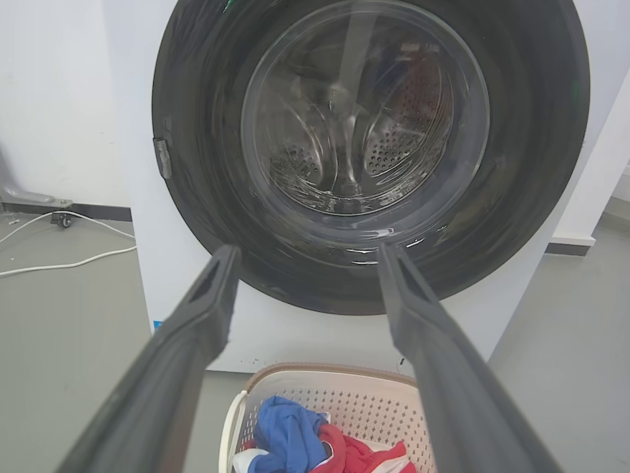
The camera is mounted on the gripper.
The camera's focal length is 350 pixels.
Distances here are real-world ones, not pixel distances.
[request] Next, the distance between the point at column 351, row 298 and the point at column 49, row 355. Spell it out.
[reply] Six hundred twenty-seven millimetres.
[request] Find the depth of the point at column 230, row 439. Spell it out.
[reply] Four hundred twenty-one millimetres.
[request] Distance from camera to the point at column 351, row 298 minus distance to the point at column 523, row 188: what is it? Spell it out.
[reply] Seventy-nine millimetres.
